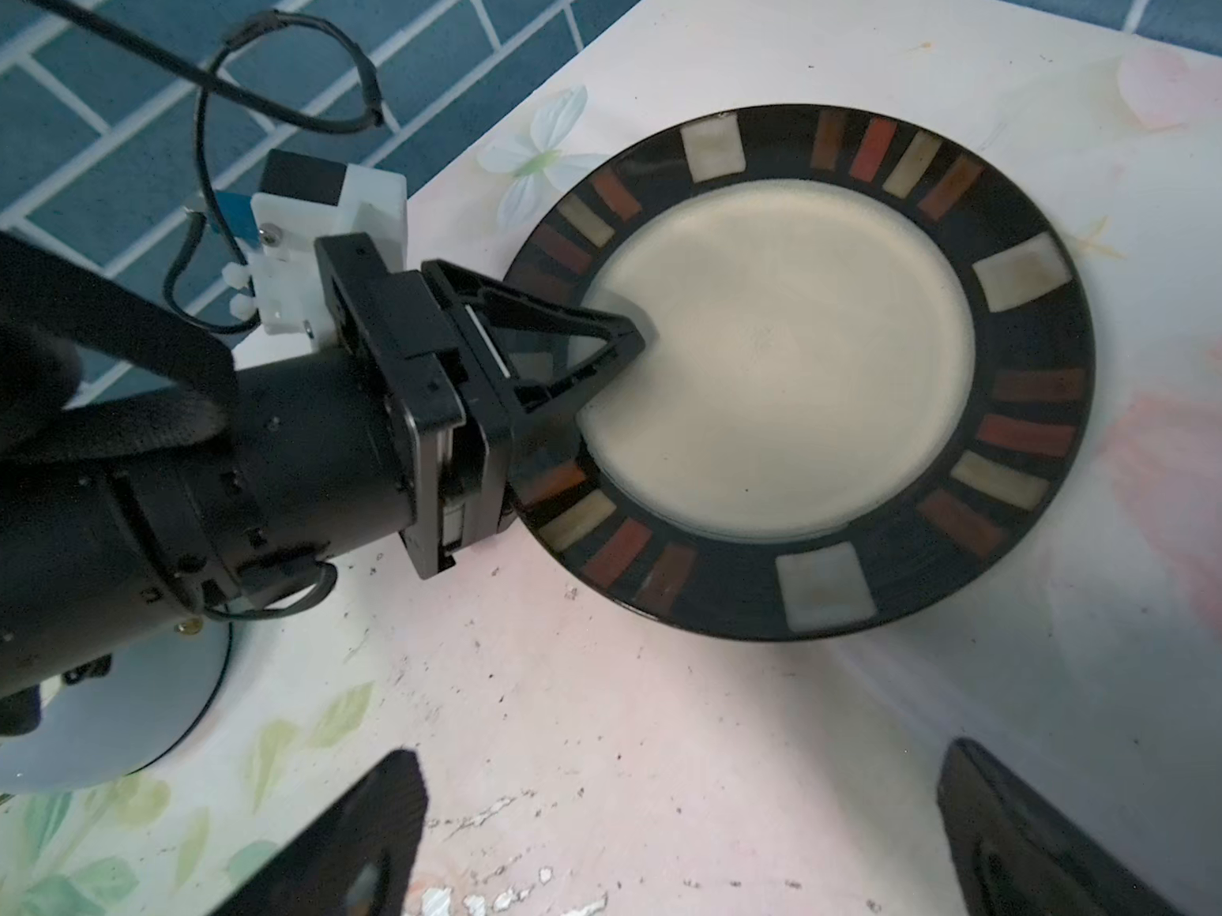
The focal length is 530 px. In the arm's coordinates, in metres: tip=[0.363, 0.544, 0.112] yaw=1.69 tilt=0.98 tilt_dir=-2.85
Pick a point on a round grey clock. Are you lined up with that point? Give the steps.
Round grey clock: pixel (108, 734)
Where the gripper would land if it went straight down: (736, 772)
Error right in the picture ≈ -0.237 m
Error up in the picture ≈ 0.013 m
Picture right, in the arm's axes = (cos(yaw), sin(yaw)) = (cos(1.69), sin(1.69)) = (-0.119, 0.993)
Picture up, in the arm's axes = (-sin(yaw), cos(yaw)) = (-0.993, -0.119)
Move = error right * picture right + error up * picture up = -0.237 * (-0.119, 0.993) + 0.013 * (-0.993, -0.119) = (0.015, -0.237) m
Target = tip + move = (0.363, 0.544) + (0.015, -0.237) = (0.378, 0.307) m
Distance to move = sqrt(0.015^2 + (-0.237)^2) = 0.237 m
Lined up (within 0.02 m)? 0.237 >= 0.02, so no
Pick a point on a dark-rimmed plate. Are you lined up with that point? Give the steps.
Dark-rimmed plate: pixel (780, 365)
Where the gripper would land if it went straight down: (736, 772)
Error right in the picture ≈ 0.029 m
Error up in the picture ≈ 0.139 m
Picture right, in the arm's axes = (cos(yaw), sin(yaw)) = (cos(1.69), sin(1.69)) = (-0.119, 0.993)
Picture up, in the arm's axes = (-sin(yaw), cos(yaw)) = (-0.993, -0.119)
Move = error right * picture right + error up * picture up = 0.029 * (-0.119, 0.993) + 0.139 * (-0.993, -0.119) = (-0.141, 0.012) m
Target = tip + move = (0.363, 0.544) + (-0.141, 0.012) = (0.222, 0.556) m
Distance to move = sqrt((-0.141)^2 + 0.012^2) = 0.142 m
Lined up (within 0.02 m)? 0.142 >= 0.02, so no
